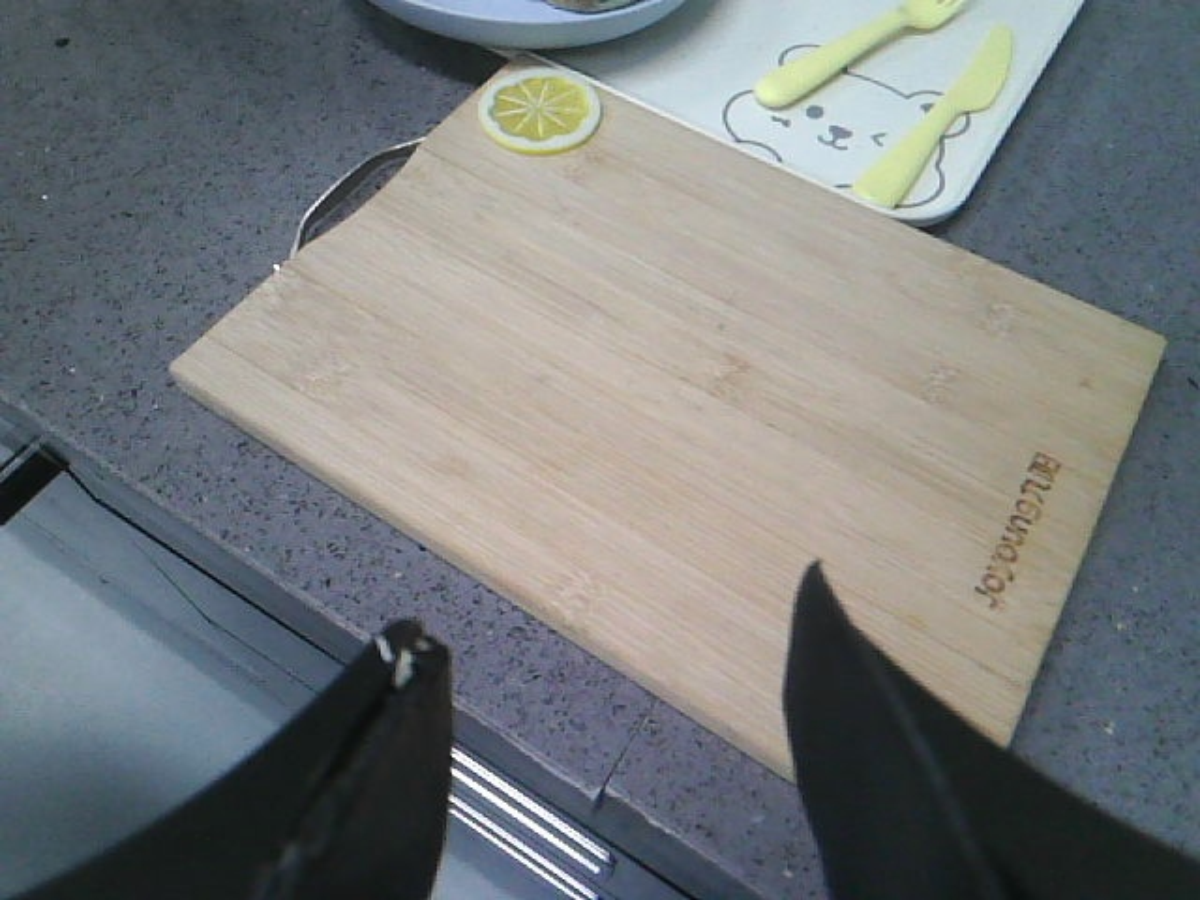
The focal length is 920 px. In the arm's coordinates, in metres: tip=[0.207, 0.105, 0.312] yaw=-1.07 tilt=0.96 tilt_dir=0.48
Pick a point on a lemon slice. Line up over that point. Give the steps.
Lemon slice: pixel (535, 111)
Spot straight below the gripper: (604, 897)
Offset right in the image: about -0.028 m
Offset up in the image: about 0.337 m
Image right, in the arm's axes = (cos(yaw), sin(yaw)) = (cos(-1.07), sin(-1.07)) = (0.480, -0.877)
Image up, in the arm's axes = (-sin(yaw), cos(yaw)) = (0.877, 0.480)
Move = offset right * image right + offset up * image up = -0.028 * (0.480, -0.877) + 0.337 * (0.877, 0.480) = (0.282, 0.186) m
Goal = tip + move = (0.207, 0.105) + (0.282, 0.186) = (0.489, 0.291) m
Distance to move = sqrt(0.282^2 + 0.186^2) = 0.338 m
Lined up before the move (within 0.02 m)? 0.338 >= 0.02, so no
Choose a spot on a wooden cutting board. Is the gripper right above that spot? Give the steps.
Wooden cutting board: pixel (640, 374)
Spot straight below the gripper: (604, 897)
Offset right in the image: about 0.018 m
Offset up in the image: about 0.186 m
Image right, in the arm's axes = (cos(yaw), sin(yaw)) = (cos(-1.07), sin(-1.07)) = (0.480, -0.877)
Image up, in the arm's axes = (-sin(yaw), cos(yaw)) = (0.877, 0.480)
Move = offset right * image right + offset up * image up = 0.018 * (0.480, -0.877) + 0.186 * (0.877, 0.480) = (0.172, 0.073) m
Goal = tip + move = (0.207, 0.105) + (0.172, 0.073) = (0.379, 0.178) m
Distance to move = sqrt(0.172^2 + 0.073^2) = 0.187 m
Lined up (within 0.02 m)? 0.187 >= 0.02, so no
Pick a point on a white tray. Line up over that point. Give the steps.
White tray: pixel (694, 66)
Spot straight below the gripper: (604, 897)
Offset right in the image: about 0.054 m
Offset up in the image: about 0.397 m
Image right, in the arm's axes = (cos(yaw), sin(yaw)) = (cos(-1.07), sin(-1.07)) = (0.480, -0.877)
Image up, in the arm's axes = (-sin(yaw), cos(yaw)) = (0.877, 0.480)
Move = offset right * image right + offset up * image up = 0.054 * (0.480, -0.877) + 0.397 * (0.877, 0.480) = (0.374, 0.143) m
Goal = tip + move = (0.207, 0.105) + (0.374, 0.143) = (0.581, 0.248) m
Distance to move = sqrt(0.374^2 + 0.143^2) = 0.400 m
Lined up before the move (within 0.02 m)? 0.400 >= 0.02, so no
